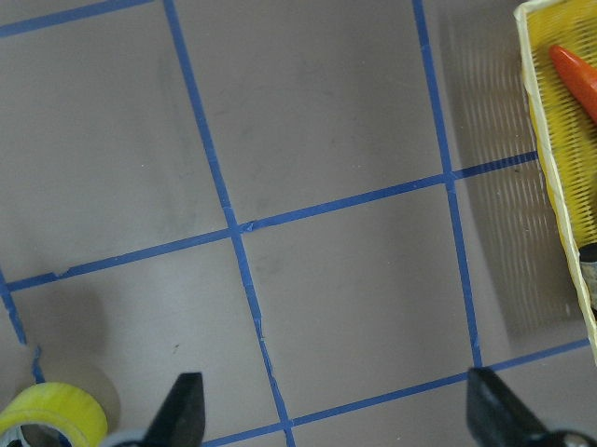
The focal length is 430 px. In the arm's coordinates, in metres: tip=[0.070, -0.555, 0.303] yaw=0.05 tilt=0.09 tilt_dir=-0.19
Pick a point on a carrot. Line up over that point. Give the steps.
Carrot: pixel (579, 76)
Spot straight below the gripper: (287, 240)
Error right in the image: about 0.297 m
Error up in the image: about 0.161 m
Image right, in the arm's axes = (cos(yaw), sin(yaw)) = (cos(0.05), sin(0.05)) = (0.999, 0.050)
Image up, in the arm's axes = (-sin(yaw), cos(yaw)) = (-0.050, 0.999)
Move = error right * image right + error up * image up = 0.297 * (0.999, 0.050) + 0.161 * (-0.050, 0.999) = (0.289, 0.176) m
New position = tip + move = (0.070, -0.555) + (0.289, 0.176) = (0.359, -0.379) m
Distance to move = sqrt(0.289^2 + 0.176^2) = 0.338 m
Already lined up (within 0.02 m)? 0.338 >= 0.02, so no
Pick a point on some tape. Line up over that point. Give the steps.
Tape: pixel (61, 407)
Spot straight below the gripper: (287, 240)
Error right in the image: about -0.236 m
Error up in the image: about -0.158 m
Image right, in the arm's axes = (cos(yaw), sin(yaw)) = (cos(0.05), sin(0.05)) = (0.999, 0.050)
Image up, in the arm's axes = (-sin(yaw), cos(yaw)) = (-0.050, 0.999)
Move = error right * image right + error up * image up = -0.236 * (0.999, 0.050) + (-0.158) * (-0.050, 0.999) = (-0.228, -0.170) m
New position = tip + move = (0.070, -0.555) + (-0.228, -0.170) = (-0.158, -0.725) m
Distance to move = sqrt((-0.228)^2 + (-0.170)^2) = 0.284 m
Already lined up (within 0.02 m)? 0.284 >= 0.02, so no
